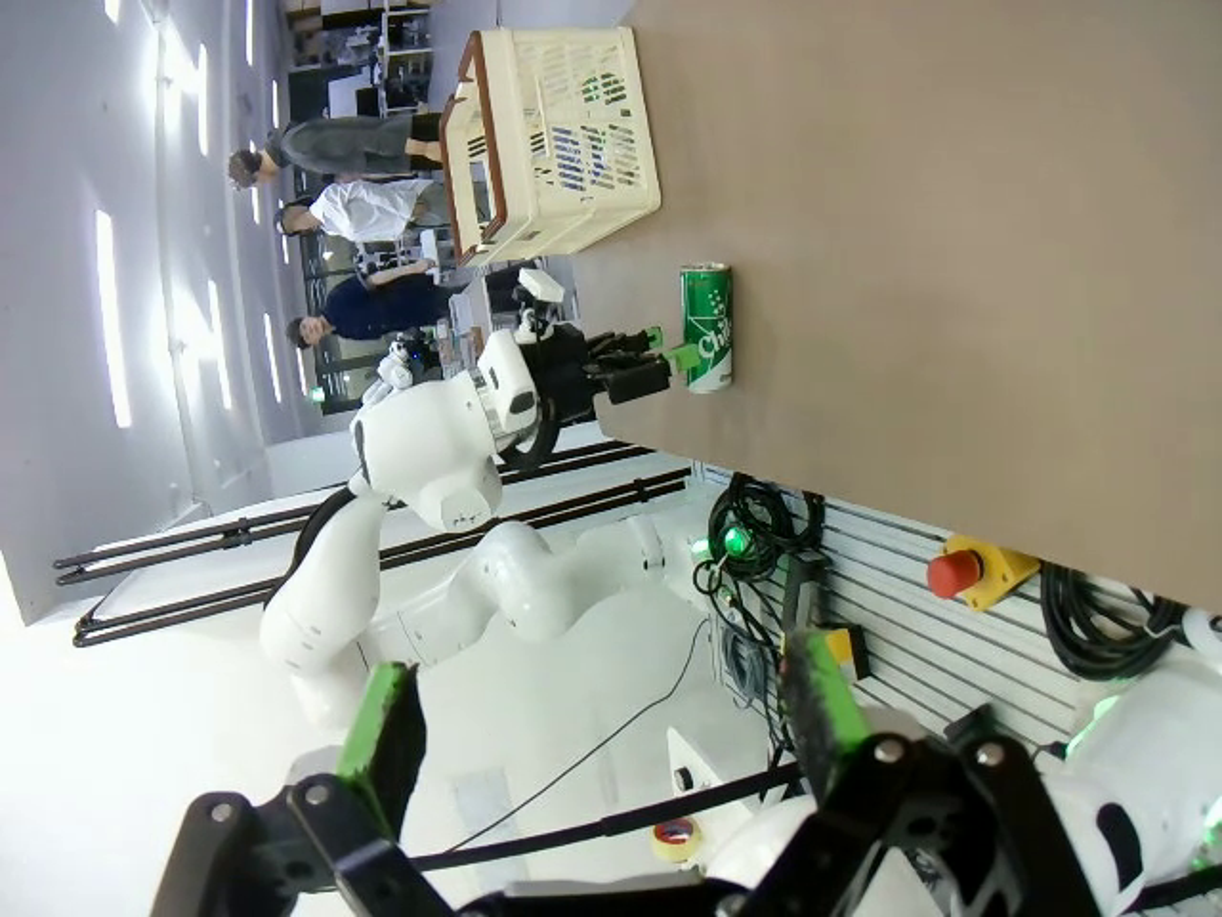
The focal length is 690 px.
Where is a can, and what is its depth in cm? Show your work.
Pixel: (707, 329)
Edge pixels: (706, 264), (706, 390)
Apparent size = 390 - 264 = 126 px
Real size: about 13.7 cm
Distance from the camera = focal length * real size / apparent size = 690 * 13.7 / 126 = 75.0 cm
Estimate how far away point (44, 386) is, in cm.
220.6
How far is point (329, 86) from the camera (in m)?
5.98
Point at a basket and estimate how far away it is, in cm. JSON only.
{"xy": [554, 134], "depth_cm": 74.0}
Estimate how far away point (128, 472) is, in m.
2.92
